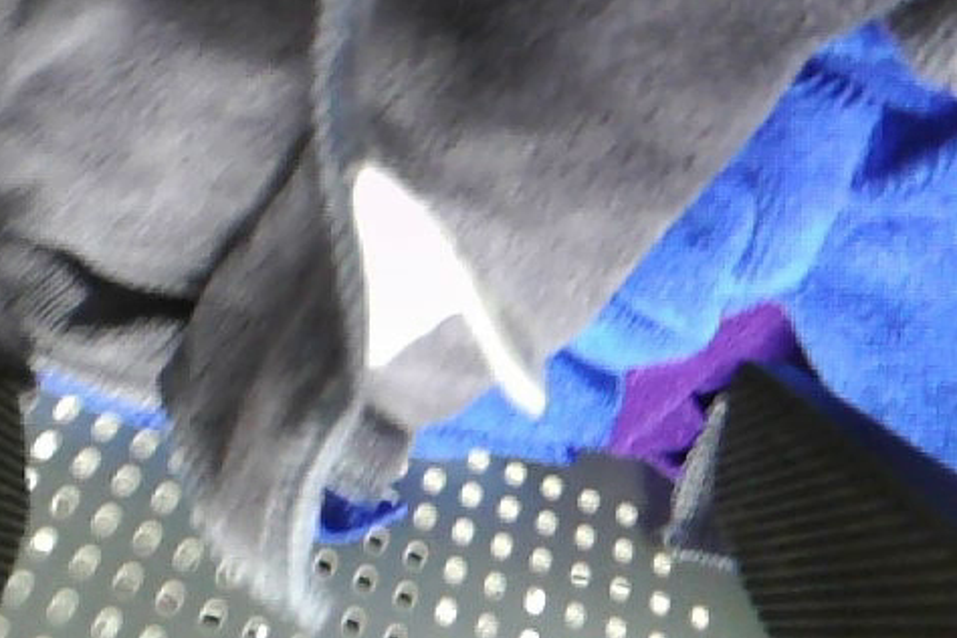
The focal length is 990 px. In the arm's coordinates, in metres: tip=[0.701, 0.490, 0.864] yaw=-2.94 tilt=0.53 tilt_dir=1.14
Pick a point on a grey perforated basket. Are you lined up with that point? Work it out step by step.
Grey perforated basket: pixel (538, 606)
Going straight down, the gripper lands at: (371, 438)
Error right in the picture ≈ 0.031 m
Error up in the picture ≈ -0.139 m
Picture right, in the arm's axes = (cos(yaw), sin(yaw)) = (cos(-2.94), sin(-2.94)) = (-0.980, -0.200)
Picture up, in the arm's axes = (-sin(yaw), cos(yaw)) = (0.200, -0.980)
Move = error right × picture right + error up × picture up = 0.031 × (-0.980, -0.200) + (-0.139) × (0.200, -0.980) = (-0.058, 0.130) m
Target = tip + move = (0.701, 0.490) + (-0.058, 0.130) = (0.643, 0.620) m
Length of the move = √((-0.058)² + 0.130²) = 0.142 m
Lined up (within 0.02 m)? 0.142 ≥ 0.02, so no
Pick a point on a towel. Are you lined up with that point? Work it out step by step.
Towel: pixel (136, 39)
Going straight down, the gripper lands at: (371, 438)
Error right in the picture ≈ -0.053 m
Error up in the picture ≈ 0.015 m
Picture right, in the arm's axes = (cos(yaw), sin(yaw)) = (cos(-2.94), sin(-2.94)) = (-0.980, -0.200)
Picture up, in the arm's axes = (-sin(yaw), cos(yaw)) = (0.200, -0.980)
Move = error right × picture right + error up × picture up = -0.053 × (-0.980, -0.200) + 0.015 × (0.200, -0.980) = (0.055, -0.004) m
Target = tip + move = (0.701, 0.490) + (0.055, -0.004) = (0.756, 0.486) m
Length of the move = √(0.055² + (-0.004)²) = 0.055 m
Lined up (within 0.02 m)? 0.055 ≥ 0.02, so no
